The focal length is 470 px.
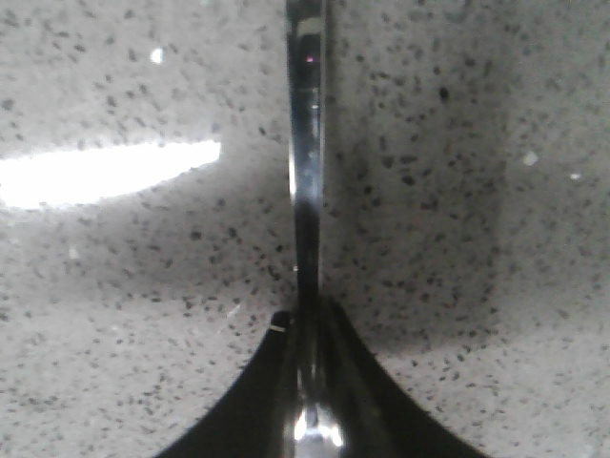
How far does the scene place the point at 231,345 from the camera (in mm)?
127

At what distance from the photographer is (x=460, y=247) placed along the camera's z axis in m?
0.120

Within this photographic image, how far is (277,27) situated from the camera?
0.323 feet

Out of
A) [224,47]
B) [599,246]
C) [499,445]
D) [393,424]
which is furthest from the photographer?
[499,445]

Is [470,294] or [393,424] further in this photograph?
[470,294]

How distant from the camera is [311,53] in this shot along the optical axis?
0.099 meters

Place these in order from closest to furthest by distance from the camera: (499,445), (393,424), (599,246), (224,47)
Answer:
(393,424) → (224,47) → (599,246) → (499,445)

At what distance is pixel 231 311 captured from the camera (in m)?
0.123

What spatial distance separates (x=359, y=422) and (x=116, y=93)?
0.267ft

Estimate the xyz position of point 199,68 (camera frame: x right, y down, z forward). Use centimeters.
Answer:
(-2.2, -3.2, 10.1)

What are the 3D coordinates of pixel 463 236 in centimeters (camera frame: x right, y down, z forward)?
(4.1, 0.5, 11.9)

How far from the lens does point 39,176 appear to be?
0.107 m

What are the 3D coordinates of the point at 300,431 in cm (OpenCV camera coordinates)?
(0.0, 6.0, 13.3)

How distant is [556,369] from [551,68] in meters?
0.084

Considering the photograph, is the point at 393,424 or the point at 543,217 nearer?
the point at 393,424

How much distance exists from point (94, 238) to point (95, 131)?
0.026m

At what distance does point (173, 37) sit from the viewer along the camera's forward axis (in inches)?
3.87

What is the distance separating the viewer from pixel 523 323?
12.9 centimetres

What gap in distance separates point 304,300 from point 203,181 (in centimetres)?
3.9

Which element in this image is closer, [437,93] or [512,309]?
[437,93]

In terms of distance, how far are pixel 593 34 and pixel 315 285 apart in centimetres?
8.4

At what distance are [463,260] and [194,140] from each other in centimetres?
7.3

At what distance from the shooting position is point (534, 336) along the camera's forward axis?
0.430ft
